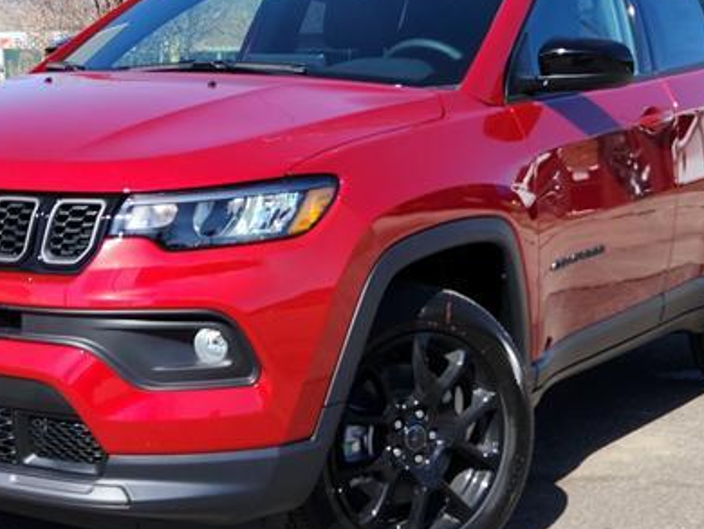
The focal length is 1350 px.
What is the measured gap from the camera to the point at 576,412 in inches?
222

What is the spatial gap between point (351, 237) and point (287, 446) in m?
0.52

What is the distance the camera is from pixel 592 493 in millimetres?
4536

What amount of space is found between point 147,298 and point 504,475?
129cm

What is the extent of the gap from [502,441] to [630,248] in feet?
3.50

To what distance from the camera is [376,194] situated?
11.0 ft

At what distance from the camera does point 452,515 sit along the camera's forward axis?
3765 millimetres

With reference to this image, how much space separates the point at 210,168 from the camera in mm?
3138

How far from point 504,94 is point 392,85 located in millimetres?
342

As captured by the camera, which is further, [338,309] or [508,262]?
[508,262]

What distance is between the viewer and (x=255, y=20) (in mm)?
4835

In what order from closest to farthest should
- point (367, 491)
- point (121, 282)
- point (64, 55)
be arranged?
point (121, 282), point (367, 491), point (64, 55)

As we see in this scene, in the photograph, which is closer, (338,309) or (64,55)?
(338,309)

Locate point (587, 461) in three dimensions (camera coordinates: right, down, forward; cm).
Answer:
(84, 70, 493)

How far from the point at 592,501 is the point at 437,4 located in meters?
1.68

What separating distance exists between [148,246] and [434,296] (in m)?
0.89

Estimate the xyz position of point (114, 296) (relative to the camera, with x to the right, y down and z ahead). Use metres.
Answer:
(-0.53, 0.07, 3.03)

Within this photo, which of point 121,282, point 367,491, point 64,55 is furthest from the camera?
point 64,55

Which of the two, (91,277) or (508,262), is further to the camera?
(508,262)

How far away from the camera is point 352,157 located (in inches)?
132

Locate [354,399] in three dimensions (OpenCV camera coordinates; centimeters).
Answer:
(1, 35, 354)

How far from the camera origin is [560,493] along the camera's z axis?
4527mm

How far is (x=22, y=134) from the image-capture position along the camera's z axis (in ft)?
11.1
